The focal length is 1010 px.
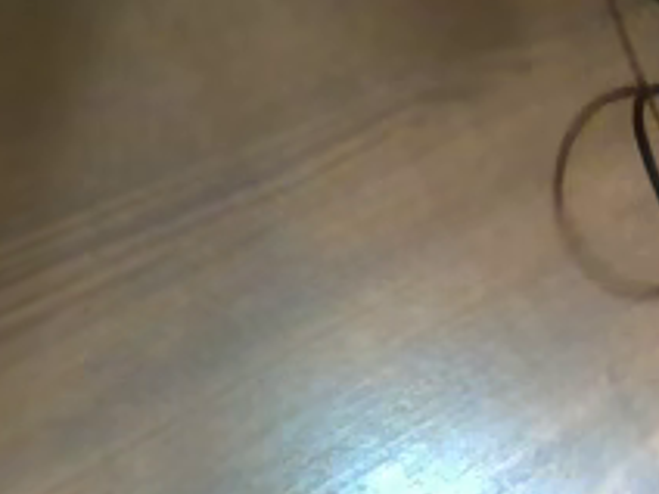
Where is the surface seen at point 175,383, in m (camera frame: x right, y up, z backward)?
(-0.070, -0.062, -0.458)

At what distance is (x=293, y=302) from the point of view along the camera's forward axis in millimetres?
507

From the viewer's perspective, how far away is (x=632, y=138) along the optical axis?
67.9 cm

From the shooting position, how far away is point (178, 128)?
491 millimetres

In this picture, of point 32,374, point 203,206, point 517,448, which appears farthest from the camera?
point 517,448

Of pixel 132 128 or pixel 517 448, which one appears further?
pixel 517 448

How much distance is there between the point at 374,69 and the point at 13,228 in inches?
9.02

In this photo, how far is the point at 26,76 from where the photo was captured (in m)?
0.451

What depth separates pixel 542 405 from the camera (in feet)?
1.925

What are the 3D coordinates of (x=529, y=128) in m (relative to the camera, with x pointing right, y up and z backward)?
(0.109, 0.066, -0.629)

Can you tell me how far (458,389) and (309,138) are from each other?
15.3cm

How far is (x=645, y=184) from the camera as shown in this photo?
26.63 inches

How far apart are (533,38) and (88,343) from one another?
1.132 feet

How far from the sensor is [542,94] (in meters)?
0.643

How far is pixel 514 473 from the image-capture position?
56.4 cm

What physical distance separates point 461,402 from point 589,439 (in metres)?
0.091

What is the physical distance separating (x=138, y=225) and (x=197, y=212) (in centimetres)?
3.3

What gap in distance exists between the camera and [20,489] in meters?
0.404

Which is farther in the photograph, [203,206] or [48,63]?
[203,206]

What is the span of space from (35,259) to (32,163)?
4.5cm

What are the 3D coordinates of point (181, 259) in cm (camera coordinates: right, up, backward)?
(-7.0, -0.6, -47.6)

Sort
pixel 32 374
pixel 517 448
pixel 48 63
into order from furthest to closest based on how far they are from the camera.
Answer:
pixel 517 448 → pixel 48 63 → pixel 32 374

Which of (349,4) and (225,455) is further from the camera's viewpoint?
(349,4)
